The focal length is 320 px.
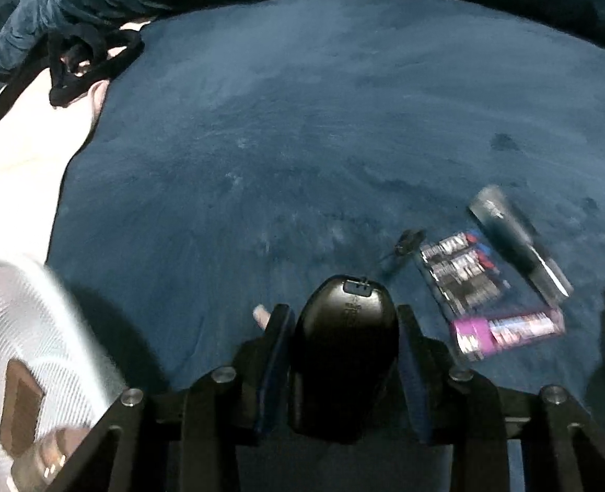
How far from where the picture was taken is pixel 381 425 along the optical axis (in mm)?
149

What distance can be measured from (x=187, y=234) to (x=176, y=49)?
0.994 ft

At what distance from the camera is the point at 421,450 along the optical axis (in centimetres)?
14.0

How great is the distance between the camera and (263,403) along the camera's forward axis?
7.5cm

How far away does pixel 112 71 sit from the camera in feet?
1.112

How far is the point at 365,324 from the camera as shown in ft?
0.354

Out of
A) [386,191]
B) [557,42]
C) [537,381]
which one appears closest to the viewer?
[537,381]

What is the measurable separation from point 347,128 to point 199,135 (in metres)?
0.127

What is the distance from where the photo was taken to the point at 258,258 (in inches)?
7.86

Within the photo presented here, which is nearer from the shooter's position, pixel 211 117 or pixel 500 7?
pixel 211 117

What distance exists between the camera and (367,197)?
213 millimetres

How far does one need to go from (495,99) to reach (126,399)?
1.152 feet

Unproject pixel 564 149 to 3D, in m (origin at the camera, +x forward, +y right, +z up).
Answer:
(0.217, 0.241, 0.090)

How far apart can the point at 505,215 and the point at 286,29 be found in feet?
1.107

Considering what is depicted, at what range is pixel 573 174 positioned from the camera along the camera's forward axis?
203 mm

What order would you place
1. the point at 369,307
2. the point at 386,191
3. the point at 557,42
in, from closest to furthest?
the point at 369,307 < the point at 386,191 < the point at 557,42

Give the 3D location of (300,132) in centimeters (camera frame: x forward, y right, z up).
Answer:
(24.7, -0.3, 9.1)

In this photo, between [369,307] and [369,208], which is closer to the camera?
[369,307]

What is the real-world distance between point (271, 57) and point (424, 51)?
171mm

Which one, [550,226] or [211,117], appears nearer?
[550,226]

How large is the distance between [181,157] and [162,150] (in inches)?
1.03

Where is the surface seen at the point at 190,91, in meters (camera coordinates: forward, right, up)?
(0.295, -0.122, 0.157)

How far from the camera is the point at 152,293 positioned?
19.5cm
